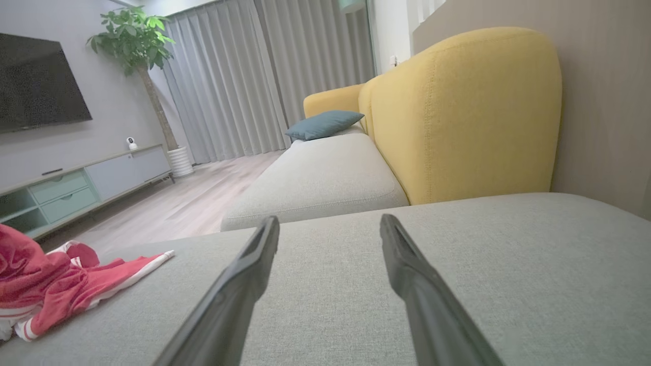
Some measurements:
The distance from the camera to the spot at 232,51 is 134.1in.
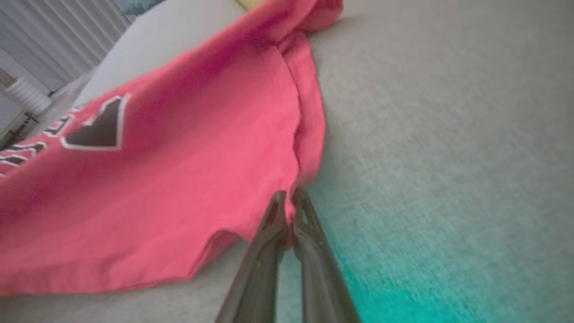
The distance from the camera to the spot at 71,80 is 116.3in.
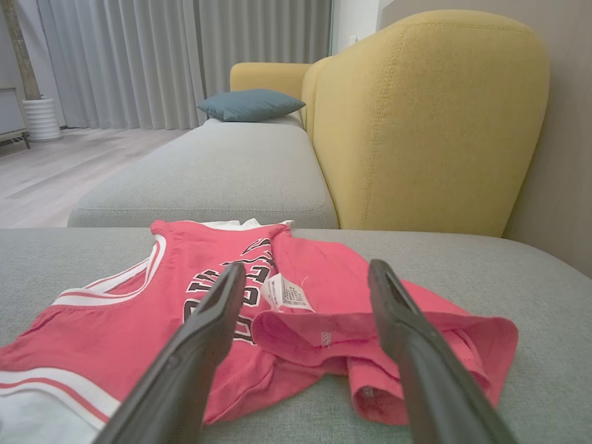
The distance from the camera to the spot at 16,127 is 98.5in.
